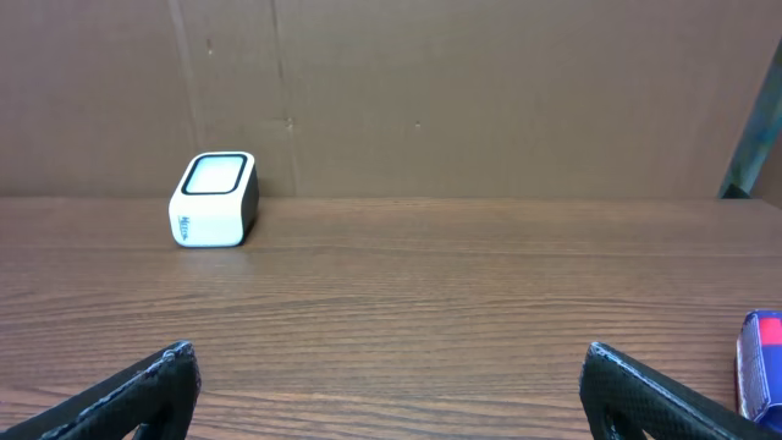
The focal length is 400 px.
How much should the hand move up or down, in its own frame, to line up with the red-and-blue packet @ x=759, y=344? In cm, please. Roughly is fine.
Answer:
down by 13
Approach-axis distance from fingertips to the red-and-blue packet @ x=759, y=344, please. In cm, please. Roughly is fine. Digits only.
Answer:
15
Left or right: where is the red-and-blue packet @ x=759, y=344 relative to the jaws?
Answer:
right
